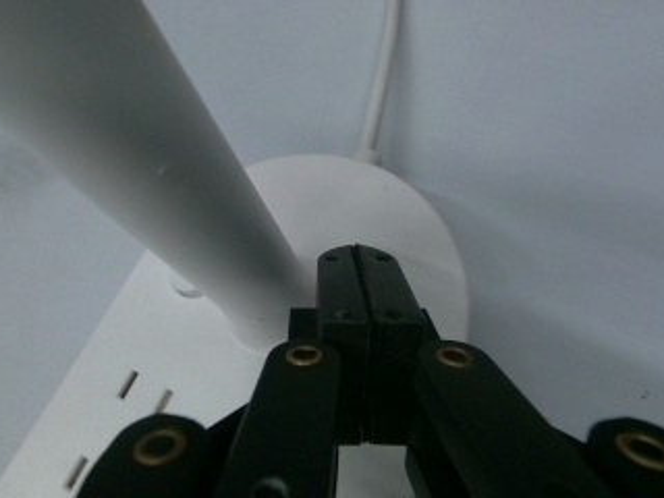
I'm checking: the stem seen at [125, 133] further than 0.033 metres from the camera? yep
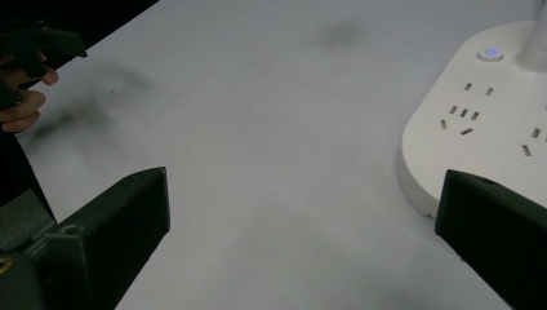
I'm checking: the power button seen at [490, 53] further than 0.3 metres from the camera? nope
